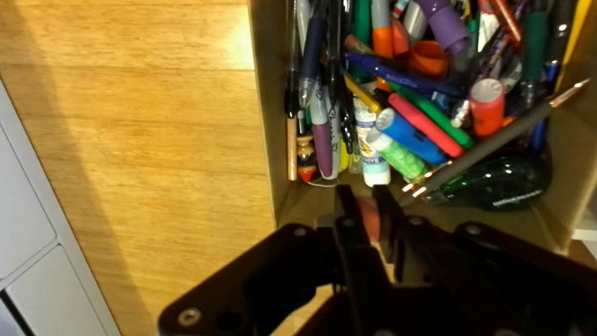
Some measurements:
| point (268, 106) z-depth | 0.219m |
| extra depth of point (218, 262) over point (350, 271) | 1.022m |
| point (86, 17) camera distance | 0.791m |
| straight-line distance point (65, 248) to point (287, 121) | 1.261m |
